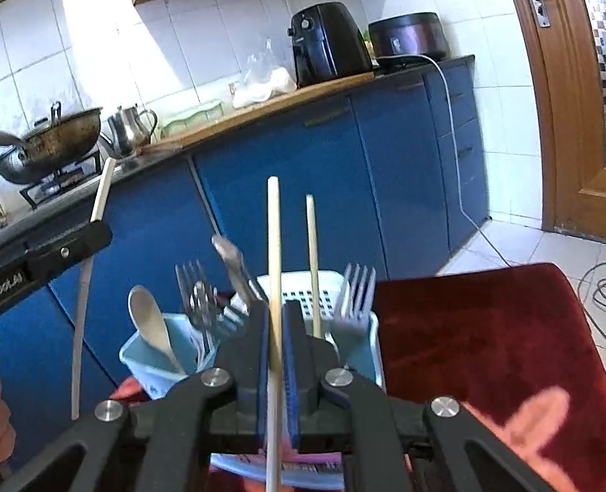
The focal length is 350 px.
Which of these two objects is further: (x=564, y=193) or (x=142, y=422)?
(x=564, y=193)

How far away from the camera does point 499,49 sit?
1.07 m

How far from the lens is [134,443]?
0.06 m

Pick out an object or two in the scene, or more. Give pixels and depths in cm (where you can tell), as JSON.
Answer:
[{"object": "red cloth", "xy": [497, 340], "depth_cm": 31.5}, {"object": "wooden spoon", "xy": [153, 323], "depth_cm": 26.9}, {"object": "wooden chopstick", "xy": [274, 238]}, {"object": "caddy", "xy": [159, 374], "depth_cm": 21.0}]

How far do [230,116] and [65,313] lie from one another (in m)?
0.54

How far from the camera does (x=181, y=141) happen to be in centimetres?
62.0

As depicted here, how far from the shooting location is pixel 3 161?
0.55 metres

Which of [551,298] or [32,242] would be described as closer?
[551,298]

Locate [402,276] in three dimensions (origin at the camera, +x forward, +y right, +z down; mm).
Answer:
(1174, 349, 108)

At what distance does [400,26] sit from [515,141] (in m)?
0.68

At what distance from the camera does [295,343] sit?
9.6cm

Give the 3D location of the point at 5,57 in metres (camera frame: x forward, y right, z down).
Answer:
(0.667, -0.947, -0.598)

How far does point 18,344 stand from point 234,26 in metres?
1.25

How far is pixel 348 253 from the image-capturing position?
98.7 centimetres

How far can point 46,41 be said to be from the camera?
0.74 m

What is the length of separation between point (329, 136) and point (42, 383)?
3.021ft

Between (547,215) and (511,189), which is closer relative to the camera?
(547,215)

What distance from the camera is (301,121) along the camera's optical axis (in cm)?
79.5
